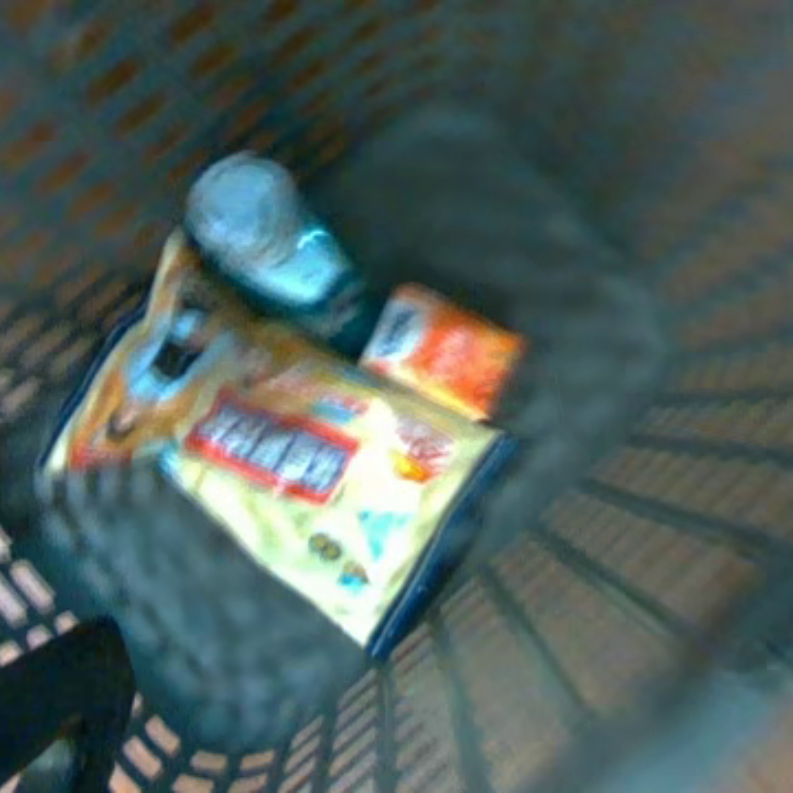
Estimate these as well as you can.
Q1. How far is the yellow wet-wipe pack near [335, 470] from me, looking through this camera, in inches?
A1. 14.7 inches

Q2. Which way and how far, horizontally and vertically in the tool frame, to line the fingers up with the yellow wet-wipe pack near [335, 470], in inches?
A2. Left: 3.1 inches; down: 5.0 inches

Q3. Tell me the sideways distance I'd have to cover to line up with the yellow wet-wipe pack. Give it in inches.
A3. Left: 3.1 inches

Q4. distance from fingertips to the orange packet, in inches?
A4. 11.7 inches

